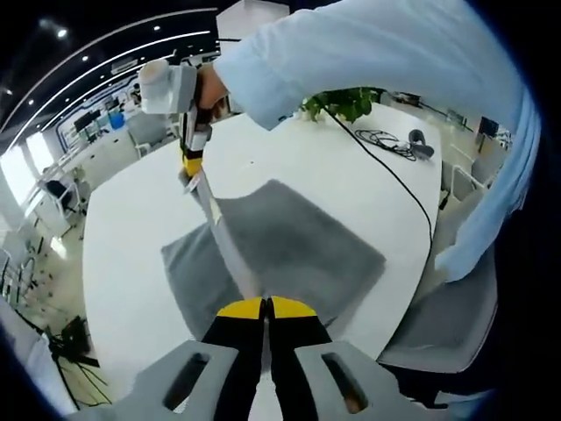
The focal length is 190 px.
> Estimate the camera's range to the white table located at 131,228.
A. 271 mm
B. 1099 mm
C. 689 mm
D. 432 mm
D.
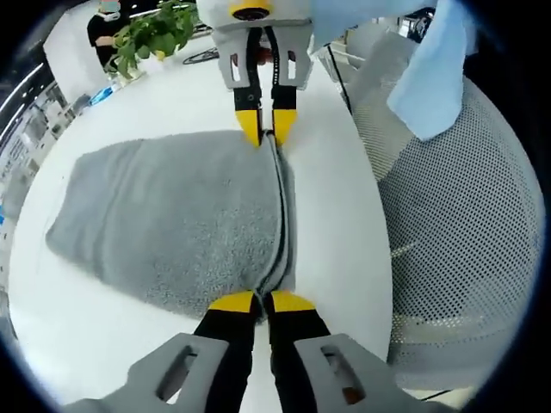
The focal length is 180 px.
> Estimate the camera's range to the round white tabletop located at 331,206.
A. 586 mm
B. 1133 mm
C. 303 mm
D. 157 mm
D.
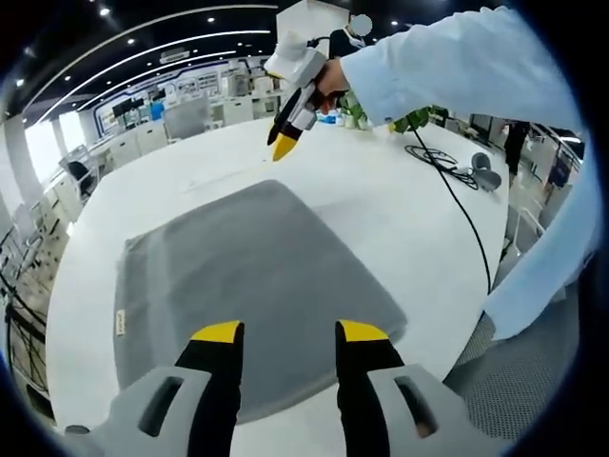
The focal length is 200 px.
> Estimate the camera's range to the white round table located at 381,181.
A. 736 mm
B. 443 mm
B.
